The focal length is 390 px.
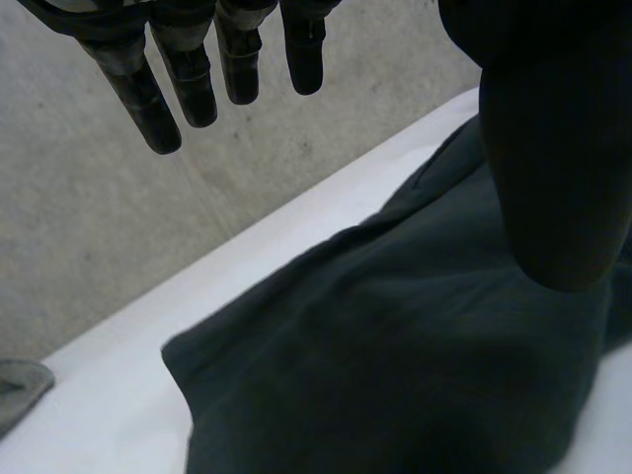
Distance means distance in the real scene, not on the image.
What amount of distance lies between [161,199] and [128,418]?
1.332 feet

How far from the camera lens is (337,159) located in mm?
783

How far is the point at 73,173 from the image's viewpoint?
22.87 inches

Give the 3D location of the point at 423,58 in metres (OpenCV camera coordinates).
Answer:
(0.234, -0.401, 0.850)

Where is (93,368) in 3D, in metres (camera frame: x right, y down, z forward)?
(-0.260, 0.150, 0.448)

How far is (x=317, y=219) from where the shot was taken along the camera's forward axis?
1.787 feet

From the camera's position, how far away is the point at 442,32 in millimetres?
868

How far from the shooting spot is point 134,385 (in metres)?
0.358

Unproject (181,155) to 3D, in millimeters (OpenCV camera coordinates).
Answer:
(-228, -142, 648)

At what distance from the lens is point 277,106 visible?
71.4 centimetres

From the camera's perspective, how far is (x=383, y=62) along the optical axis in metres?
0.806

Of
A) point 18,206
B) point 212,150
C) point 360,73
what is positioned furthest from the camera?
point 360,73

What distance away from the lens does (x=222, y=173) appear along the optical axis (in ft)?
2.242

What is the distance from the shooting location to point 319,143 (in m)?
0.762

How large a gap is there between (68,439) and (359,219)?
0.353 m

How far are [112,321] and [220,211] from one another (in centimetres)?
24.7

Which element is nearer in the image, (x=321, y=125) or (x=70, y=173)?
(x=70, y=173)

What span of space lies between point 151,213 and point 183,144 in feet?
0.415

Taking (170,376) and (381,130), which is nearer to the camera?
(170,376)

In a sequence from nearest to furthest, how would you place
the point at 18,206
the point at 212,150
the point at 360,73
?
the point at 18,206 < the point at 212,150 < the point at 360,73

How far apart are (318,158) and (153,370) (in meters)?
0.515

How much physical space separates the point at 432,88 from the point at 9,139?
0.794m
